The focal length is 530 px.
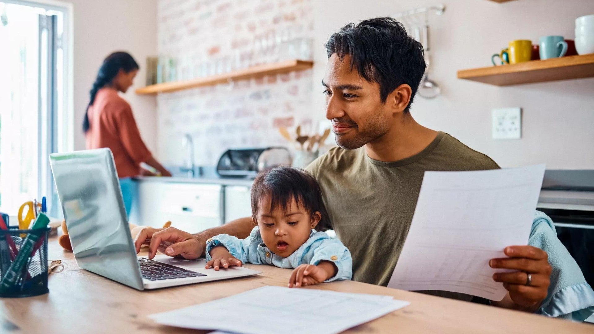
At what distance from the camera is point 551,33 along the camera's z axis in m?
2.38

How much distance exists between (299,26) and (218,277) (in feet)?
9.66

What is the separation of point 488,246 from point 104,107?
3.21 m

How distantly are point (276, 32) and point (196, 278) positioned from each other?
10.4 ft

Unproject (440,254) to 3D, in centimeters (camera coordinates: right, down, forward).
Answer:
(28, 17, 104)

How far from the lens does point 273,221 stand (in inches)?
52.0

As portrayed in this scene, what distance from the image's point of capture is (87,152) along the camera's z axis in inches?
36.9

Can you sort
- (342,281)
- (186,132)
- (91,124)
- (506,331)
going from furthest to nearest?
1. (186,132)
2. (91,124)
3. (342,281)
4. (506,331)

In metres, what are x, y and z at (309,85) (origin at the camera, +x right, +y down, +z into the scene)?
(0.08, -0.56, 3.65)

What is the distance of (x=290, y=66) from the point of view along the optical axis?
354 centimetres

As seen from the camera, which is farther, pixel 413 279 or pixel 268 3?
pixel 268 3

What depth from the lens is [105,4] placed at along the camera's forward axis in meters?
4.86

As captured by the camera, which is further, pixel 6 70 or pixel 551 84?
pixel 6 70

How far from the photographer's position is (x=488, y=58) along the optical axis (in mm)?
2594

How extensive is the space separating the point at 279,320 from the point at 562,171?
1976 millimetres

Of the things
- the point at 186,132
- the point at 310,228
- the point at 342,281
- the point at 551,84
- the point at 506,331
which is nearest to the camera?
the point at 506,331

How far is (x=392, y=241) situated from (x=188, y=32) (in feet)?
12.7

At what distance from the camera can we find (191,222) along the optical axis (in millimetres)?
3555

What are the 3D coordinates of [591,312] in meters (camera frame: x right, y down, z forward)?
(0.66, 0.33, 1.20)

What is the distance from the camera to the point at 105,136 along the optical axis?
377 cm

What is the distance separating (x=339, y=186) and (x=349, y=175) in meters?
0.05

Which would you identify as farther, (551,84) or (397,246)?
(551,84)

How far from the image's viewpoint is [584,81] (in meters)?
2.30
